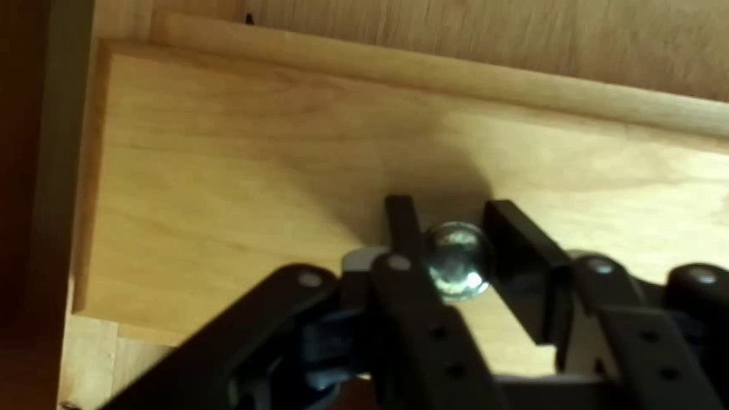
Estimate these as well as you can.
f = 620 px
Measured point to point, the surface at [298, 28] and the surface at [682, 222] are 20.3 cm apart.
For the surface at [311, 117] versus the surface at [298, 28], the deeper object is the surface at [298, 28].
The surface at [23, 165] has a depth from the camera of 31.0 cm.
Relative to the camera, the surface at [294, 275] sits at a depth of 12.1 cm.
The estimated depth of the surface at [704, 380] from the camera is 9.0 cm.
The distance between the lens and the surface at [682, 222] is 16.9 cm.
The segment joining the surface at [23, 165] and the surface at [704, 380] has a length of 31.6 cm.
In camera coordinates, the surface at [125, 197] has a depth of 16.6 cm.
